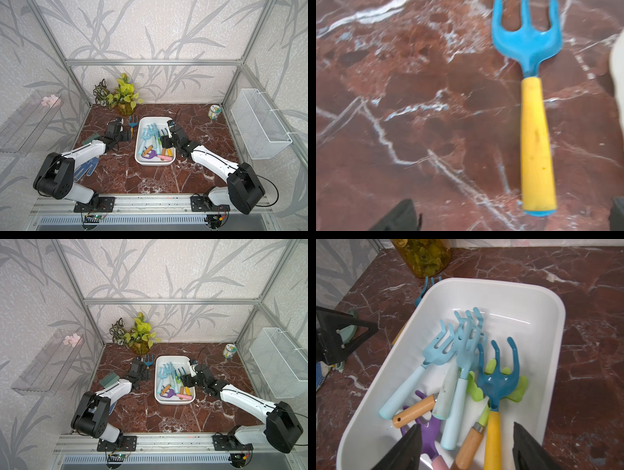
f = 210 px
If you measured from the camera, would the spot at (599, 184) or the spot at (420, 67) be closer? spot at (599, 184)
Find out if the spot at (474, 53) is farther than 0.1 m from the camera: yes
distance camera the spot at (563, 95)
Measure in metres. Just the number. 0.191
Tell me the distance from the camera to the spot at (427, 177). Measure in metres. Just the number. 0.193
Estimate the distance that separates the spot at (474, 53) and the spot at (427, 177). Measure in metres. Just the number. 0.113
